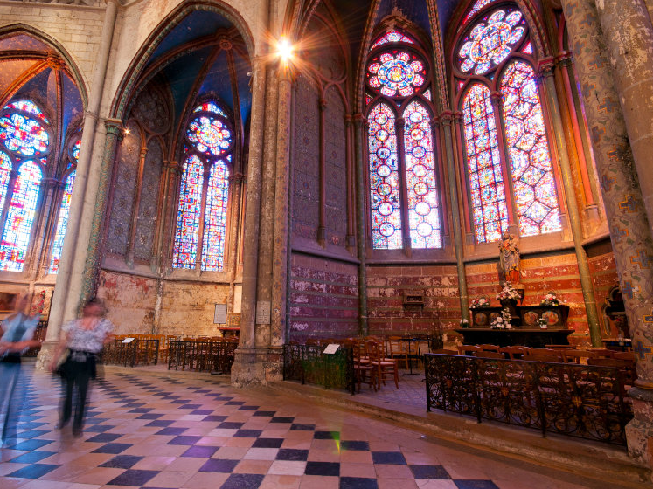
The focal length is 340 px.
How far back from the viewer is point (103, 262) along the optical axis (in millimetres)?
12977

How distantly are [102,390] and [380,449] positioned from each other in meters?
6.04

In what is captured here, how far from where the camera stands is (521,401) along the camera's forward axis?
3.84 metres

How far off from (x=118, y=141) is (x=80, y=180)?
214 centimetres

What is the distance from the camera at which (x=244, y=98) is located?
60.2 ft

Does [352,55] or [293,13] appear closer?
[293,13]

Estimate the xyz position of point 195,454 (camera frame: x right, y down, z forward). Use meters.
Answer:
(-1.33, 2.13, 3.38)

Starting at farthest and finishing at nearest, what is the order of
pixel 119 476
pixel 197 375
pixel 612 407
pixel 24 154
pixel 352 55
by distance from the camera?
pixel 24 154 > pixel 352 55 > pixel 197 375 > pixel 612 407 > pixel 119 476

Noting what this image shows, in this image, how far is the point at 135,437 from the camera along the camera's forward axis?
12.7 ft

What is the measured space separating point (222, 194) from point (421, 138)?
11.0 metres

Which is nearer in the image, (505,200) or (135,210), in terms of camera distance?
(505,200)

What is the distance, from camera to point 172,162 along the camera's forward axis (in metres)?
17.1

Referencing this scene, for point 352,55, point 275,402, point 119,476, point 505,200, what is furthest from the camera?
point 352,55

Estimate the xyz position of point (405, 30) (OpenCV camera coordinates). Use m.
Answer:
(3.44, -9.47, 15.11)

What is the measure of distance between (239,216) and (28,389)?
497 inches

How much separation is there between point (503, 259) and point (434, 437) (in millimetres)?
8622

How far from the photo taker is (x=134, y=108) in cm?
1552

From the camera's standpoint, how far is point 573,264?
33.5 ft

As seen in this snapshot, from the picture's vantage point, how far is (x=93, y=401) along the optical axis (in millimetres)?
5742

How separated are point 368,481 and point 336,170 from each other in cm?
1149

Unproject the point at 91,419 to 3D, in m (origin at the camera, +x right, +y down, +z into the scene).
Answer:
(-3.26, 2.43, 4.58)

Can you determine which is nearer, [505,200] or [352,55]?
[505,200]

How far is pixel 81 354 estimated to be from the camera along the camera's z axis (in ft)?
11.8
